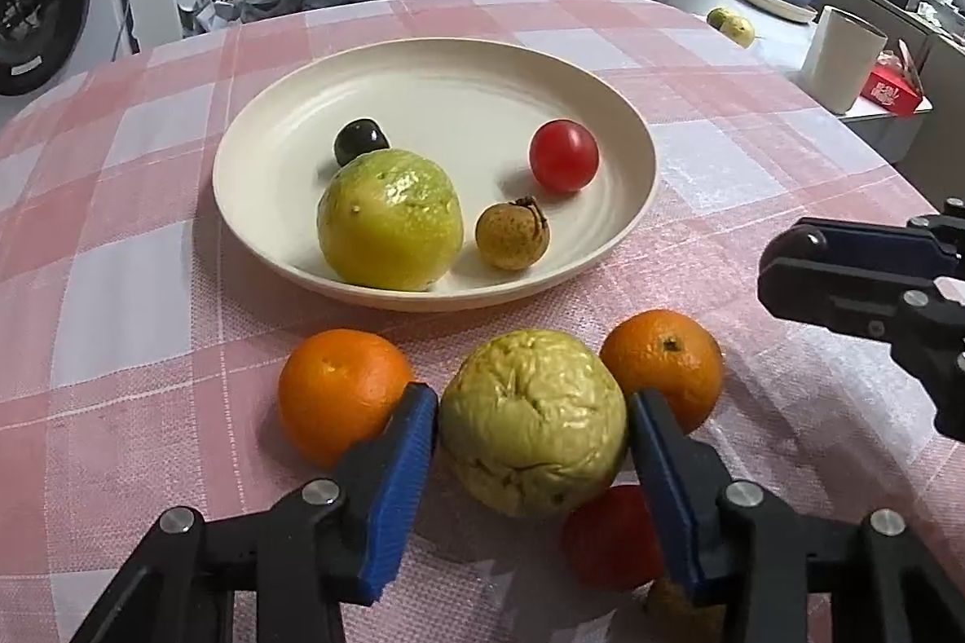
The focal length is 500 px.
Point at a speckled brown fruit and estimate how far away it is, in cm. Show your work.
Pixel: (511, 237)
Opposite edges: (476, 245), (549, 229)
Span in the image = √((549 − 476)² + (245 − 229)²) = 75 px
Actual span ≈ 2.9 cm
Depth = focal length × actual span ÷ span in the image = 500 × 2.9 ÷ 75 = 19.3 cm
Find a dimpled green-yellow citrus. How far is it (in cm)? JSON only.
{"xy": [389, 218], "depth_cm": 15.6}
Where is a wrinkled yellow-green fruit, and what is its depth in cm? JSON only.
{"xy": [531, 422], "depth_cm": 9.7}
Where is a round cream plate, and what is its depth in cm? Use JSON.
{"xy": [611, 115], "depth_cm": 26.8}
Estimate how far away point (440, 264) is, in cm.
17.2
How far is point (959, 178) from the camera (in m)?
0.863
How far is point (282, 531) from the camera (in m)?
0.060
